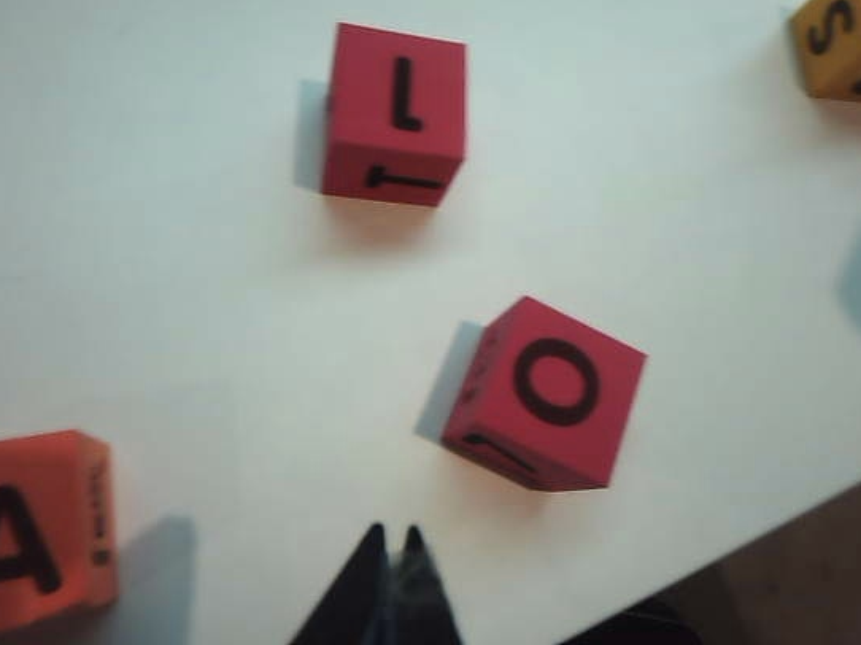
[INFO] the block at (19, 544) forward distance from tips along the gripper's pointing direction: 7 centimetres
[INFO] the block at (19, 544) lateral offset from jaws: left by 11 centimetres
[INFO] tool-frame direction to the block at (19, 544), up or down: down
